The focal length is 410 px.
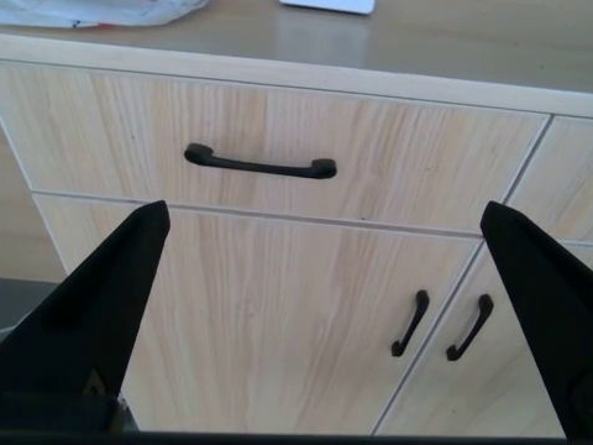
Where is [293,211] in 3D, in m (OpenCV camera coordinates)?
(-0.002, -0.010, 0.407)

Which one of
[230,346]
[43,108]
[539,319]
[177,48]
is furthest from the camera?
[230,346]

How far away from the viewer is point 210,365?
614mm

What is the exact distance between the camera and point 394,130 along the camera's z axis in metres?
0.34

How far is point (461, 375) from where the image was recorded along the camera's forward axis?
599mm

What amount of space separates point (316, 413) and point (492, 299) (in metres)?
0.38

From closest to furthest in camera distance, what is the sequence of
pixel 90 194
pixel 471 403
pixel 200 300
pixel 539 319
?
pixel 539 319 → pixel 90 194 → pixel 200 300 → pixel 471 403

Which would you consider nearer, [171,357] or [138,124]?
[138,124]

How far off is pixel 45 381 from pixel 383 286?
430mm

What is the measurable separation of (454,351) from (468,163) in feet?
0.96

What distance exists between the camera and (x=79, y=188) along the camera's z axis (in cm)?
40.4

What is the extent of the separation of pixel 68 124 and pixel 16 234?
38.49 inches

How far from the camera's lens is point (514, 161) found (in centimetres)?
35.8

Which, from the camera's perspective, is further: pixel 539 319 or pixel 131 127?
pixel 131 127

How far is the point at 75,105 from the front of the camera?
346mm

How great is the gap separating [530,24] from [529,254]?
1.521 ft

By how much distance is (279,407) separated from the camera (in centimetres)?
69.3

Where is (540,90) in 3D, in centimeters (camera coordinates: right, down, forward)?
(18.9, -10.1, 31.7)

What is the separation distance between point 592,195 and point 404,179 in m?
0.18

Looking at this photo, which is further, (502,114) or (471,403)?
(471,403)

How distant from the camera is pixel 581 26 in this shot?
465 mm

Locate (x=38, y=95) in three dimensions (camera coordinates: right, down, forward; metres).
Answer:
(-0.212, -0.104, 0.343)

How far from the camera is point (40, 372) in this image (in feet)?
0.23
